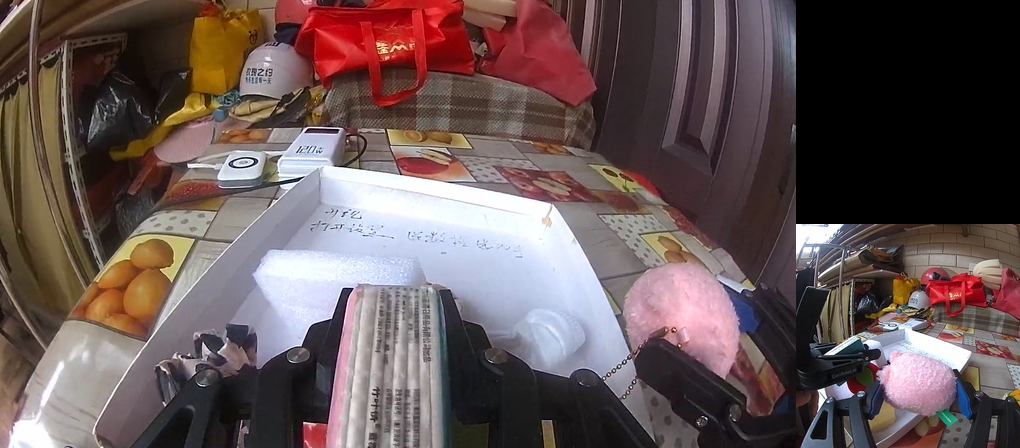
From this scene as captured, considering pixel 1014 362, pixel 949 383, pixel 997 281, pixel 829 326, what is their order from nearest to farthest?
1. pixel 949 383
2. pixel 1014 362
3. pixel 997 281
4. pixel 829 326

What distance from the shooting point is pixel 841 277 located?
0.71 meters

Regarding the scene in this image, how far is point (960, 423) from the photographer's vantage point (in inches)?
4.99

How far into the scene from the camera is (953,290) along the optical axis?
0.66 metres

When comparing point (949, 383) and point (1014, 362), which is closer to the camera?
point (949, 383)

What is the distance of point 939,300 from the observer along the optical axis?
0.70 m

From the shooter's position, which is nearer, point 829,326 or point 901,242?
point 901,242

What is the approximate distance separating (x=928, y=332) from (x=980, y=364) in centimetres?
27.6

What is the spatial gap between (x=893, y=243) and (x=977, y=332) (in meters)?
1.34

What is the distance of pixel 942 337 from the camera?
45.4 cm

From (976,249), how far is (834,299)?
5.191ft

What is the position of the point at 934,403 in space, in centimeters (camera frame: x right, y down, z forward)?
(2.0, 5.5, 8.1)

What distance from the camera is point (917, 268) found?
1.04 meters

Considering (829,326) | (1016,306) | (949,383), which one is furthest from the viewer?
(829,326)

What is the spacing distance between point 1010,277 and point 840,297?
3.973 ft

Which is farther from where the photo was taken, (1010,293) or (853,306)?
(853,306)

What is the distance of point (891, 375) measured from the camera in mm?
96

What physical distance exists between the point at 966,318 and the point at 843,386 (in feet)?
2.38

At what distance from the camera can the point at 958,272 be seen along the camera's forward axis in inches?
34.35

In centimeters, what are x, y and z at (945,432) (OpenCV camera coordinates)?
(5.0, 13.9, 11.7)

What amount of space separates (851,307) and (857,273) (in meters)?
0.34

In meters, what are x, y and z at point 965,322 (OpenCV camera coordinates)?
(0.364, -0.087, 0.678)

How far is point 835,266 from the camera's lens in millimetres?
782
